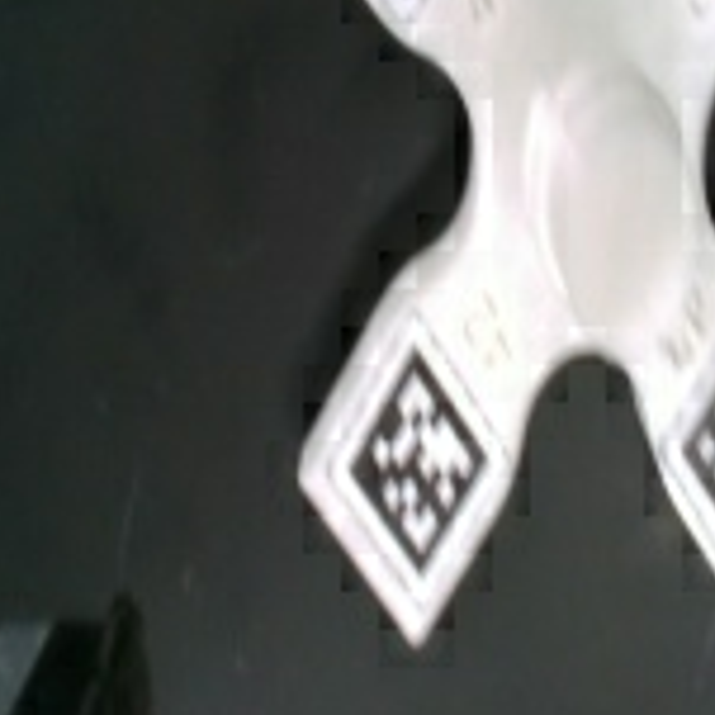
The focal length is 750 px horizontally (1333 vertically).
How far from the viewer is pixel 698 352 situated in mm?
139

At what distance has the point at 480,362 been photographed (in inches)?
5.49

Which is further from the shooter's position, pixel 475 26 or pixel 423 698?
pixel 423 698

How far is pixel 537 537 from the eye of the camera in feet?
0.51

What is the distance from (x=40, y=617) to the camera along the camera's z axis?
16.8 centimetres

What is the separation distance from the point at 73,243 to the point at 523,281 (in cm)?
8.6

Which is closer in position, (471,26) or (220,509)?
(471,26)

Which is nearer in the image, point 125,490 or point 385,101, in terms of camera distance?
point 385,101

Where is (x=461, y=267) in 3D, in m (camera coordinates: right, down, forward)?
(0.019, -0.009, 0.136)

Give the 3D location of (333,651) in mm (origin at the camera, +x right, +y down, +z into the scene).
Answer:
(-5, 36, 165)

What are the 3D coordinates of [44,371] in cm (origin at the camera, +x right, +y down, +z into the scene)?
(-6.2, 0.1, 15.6)

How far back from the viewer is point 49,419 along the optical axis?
0.16 metres

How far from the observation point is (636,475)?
0.496 feet

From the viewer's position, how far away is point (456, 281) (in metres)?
0.14

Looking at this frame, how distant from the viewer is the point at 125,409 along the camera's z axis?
156 mm

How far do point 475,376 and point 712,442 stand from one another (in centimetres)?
4.8

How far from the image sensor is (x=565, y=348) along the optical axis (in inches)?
5.45

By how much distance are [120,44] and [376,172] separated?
0.05 meters

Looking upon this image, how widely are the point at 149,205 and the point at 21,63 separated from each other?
27mm

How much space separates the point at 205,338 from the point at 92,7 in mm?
40
